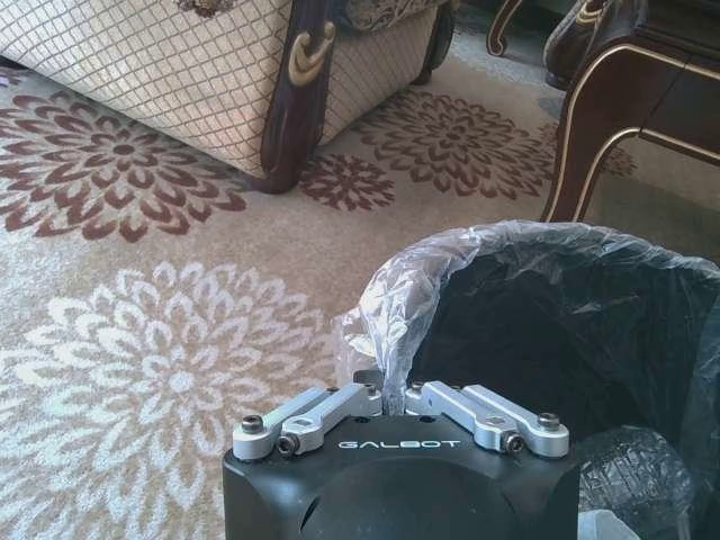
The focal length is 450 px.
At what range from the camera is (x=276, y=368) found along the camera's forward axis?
0.612 m

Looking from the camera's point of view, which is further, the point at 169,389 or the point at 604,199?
the point at 604,199

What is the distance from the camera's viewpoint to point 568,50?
1.605m

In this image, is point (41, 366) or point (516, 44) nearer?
point (41, 366)

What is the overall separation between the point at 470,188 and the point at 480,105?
1.733 ft

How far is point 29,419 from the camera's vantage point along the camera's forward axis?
0.504m

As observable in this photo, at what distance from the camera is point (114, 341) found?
593 mm

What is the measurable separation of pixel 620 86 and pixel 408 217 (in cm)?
42.8

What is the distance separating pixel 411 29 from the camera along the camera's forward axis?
112.7cm

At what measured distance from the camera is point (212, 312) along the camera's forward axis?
2.157 ft

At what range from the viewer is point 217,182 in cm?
87.8

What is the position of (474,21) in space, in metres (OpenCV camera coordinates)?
(0.556, -1.259, 2.177)

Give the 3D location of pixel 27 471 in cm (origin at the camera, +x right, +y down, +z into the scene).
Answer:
(-35.4, 20.8, 46.7)

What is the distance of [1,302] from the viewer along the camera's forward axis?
1.968ft

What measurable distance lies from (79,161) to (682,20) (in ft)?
3.250

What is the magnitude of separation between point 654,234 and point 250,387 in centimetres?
101.4

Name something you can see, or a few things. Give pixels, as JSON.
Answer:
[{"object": "black trash bin", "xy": [585, 339]}]
